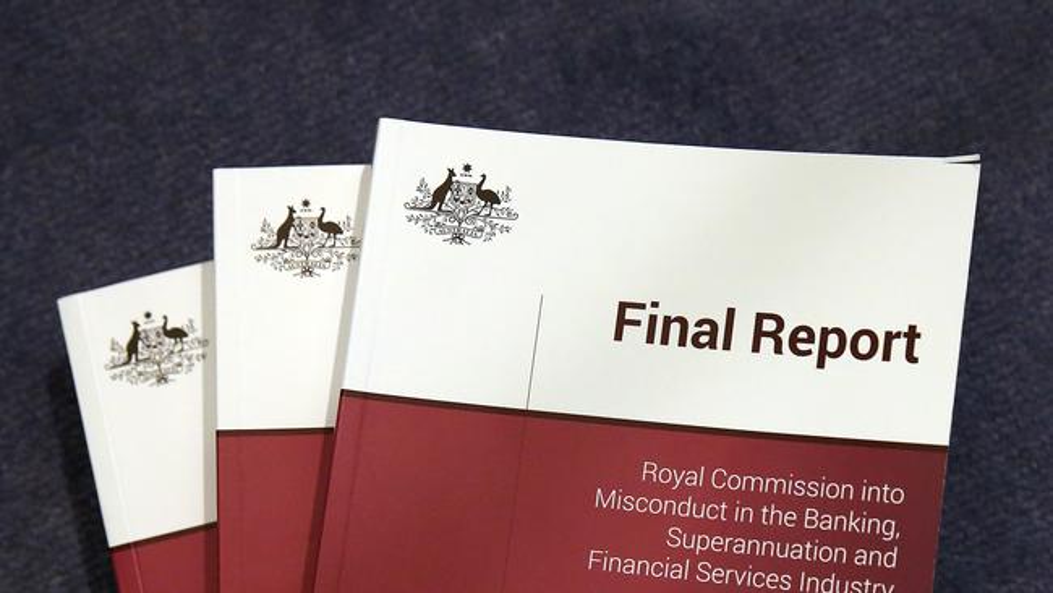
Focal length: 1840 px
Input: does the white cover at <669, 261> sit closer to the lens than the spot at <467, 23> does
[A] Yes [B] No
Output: A
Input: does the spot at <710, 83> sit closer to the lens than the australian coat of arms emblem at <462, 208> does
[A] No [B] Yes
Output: A
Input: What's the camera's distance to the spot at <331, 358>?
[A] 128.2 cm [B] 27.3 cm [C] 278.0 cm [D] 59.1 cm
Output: D
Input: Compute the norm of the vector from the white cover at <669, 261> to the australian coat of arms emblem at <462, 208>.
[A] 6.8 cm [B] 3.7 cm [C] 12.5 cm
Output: A
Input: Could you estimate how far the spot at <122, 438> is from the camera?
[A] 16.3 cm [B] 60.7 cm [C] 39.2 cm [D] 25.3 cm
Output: B
